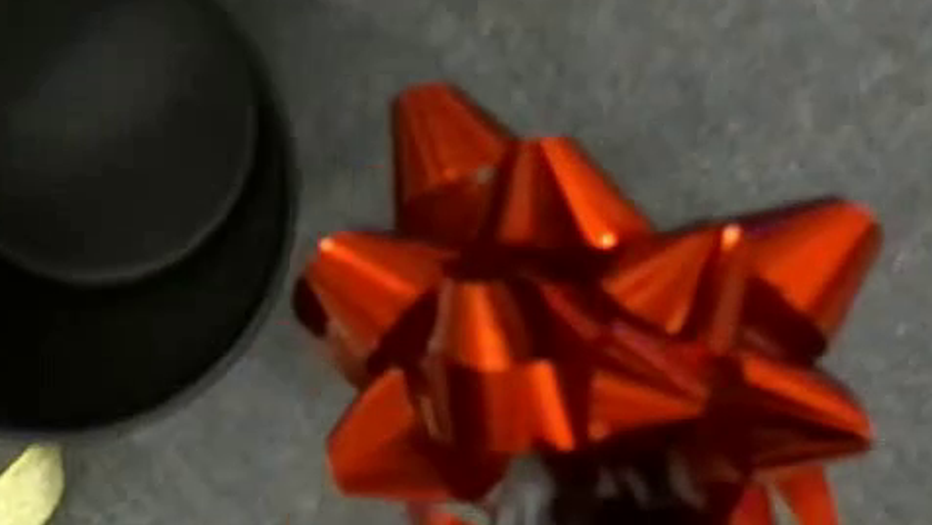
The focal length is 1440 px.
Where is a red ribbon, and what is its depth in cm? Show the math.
Location: (600, 316)
Edges: (300, 282), (868, 445)
Size in pixels = √((868 - 300)² + (445 - 282)²) = 591 px
Real size ≈ 6.4 cm
Depth = focal length × real size / size in pixels = 1440 × 6.4 / 591 = 15.6 cm
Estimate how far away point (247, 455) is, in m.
0.350
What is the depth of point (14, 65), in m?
0.295
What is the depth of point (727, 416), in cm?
14.9
